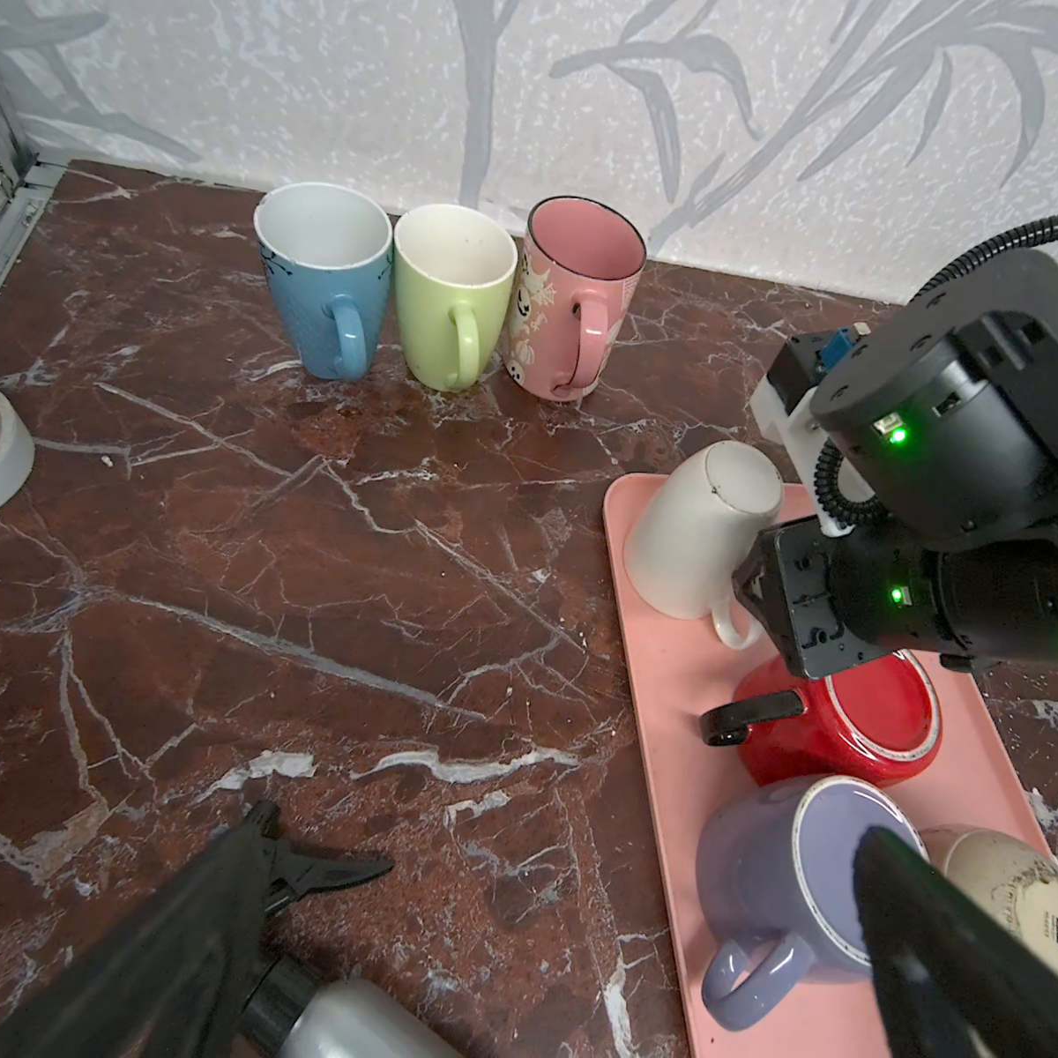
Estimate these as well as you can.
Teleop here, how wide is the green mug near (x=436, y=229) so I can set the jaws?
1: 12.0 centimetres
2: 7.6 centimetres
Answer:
2
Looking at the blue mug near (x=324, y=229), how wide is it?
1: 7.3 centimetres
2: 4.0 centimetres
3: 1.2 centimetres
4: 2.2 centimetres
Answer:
1
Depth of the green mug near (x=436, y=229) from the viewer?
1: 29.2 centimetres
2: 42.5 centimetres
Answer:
2
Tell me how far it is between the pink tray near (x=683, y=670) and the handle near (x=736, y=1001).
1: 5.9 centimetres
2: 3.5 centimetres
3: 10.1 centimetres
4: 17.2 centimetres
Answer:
4
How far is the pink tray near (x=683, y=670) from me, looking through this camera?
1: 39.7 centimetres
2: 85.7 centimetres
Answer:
1
